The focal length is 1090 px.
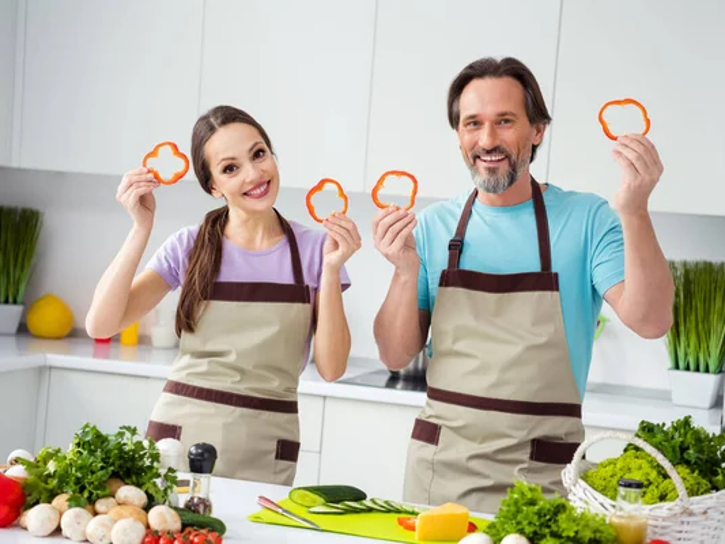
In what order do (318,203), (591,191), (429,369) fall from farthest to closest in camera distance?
1. (318,203)
2. (591,191)
3. (429,369)

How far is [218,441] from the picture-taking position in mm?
2384

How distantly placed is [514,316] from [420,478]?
0.41 m

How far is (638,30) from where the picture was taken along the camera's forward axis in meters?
3.55

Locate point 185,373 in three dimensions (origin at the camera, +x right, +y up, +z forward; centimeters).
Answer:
(-40, -23, 247)

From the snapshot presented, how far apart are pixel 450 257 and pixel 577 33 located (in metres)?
1.48

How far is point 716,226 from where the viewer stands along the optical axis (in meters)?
3.87

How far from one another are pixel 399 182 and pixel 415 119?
228 millimetres

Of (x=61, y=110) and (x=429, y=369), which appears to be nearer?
(x=429, y=369)

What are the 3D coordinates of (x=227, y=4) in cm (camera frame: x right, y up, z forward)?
(-48, 96, 393)

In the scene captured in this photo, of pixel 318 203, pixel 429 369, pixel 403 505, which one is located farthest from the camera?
pixel 318 203

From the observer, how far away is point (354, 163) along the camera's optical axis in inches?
151

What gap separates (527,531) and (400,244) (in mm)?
861

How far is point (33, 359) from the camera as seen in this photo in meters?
3.80

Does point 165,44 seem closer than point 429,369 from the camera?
No

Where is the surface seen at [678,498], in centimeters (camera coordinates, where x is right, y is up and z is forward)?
(48, -34, 165)

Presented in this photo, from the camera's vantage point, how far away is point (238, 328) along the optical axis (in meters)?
2.49

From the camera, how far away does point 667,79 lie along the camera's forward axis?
3.52 m

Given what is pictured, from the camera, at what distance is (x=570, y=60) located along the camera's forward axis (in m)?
3.61

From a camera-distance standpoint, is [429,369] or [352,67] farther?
[352,67]

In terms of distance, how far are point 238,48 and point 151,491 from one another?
8.09ft

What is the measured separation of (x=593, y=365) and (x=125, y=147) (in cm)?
191

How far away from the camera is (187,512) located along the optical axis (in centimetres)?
177
